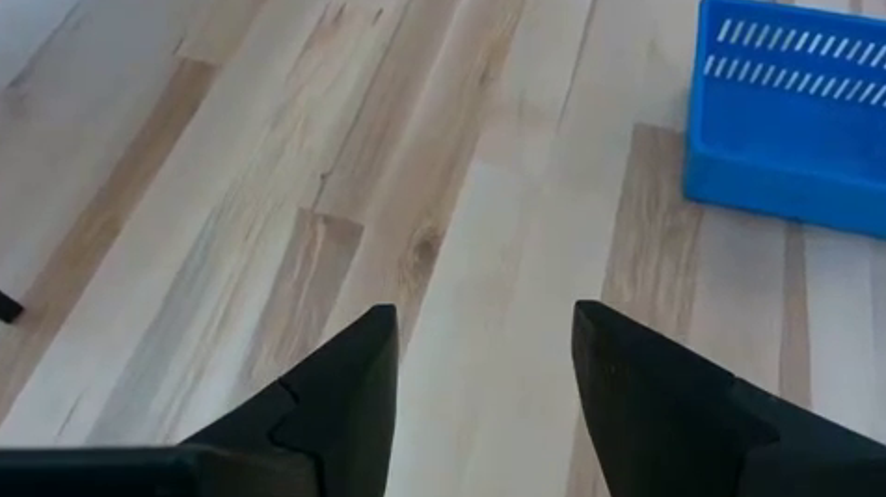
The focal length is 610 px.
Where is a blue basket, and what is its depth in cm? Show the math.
Position in the image: (855, 127)
Edge pixels: (840, 230), (873, 18)
Size in the image = sqrt((873 - 840)**2 + (230 - 18)**2) = 215 px
Real size ~ 11.9 cm
Distance from the camera = focal length * real size / size in the image = 610 * 11.9 / 215 = 33.8 cm
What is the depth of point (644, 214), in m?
0.338
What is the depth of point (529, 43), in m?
0.402
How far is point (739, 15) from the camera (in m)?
0.344
